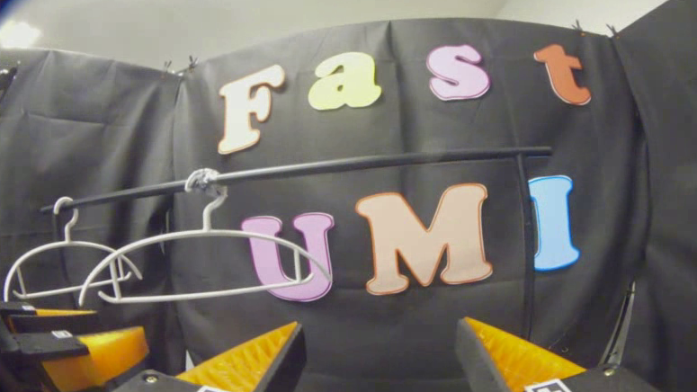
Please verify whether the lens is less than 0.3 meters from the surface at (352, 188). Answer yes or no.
No.

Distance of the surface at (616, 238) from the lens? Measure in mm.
About 596 millimeters.

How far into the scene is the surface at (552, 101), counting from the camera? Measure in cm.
About 69.0 centimeters.

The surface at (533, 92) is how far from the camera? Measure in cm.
About 70.8 centimeters.

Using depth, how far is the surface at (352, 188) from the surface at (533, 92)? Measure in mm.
About 664 millimeters.

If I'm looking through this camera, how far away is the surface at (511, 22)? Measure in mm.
About 767 millimeters.

